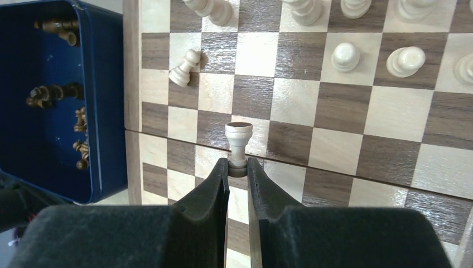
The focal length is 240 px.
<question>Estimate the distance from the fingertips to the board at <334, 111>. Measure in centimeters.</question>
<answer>~7.0 centimeters</answer>
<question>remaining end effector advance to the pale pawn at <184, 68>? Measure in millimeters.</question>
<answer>~77 millimeters</answer>
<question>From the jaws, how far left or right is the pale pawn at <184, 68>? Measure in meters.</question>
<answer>0.042 meters to the left</answer>
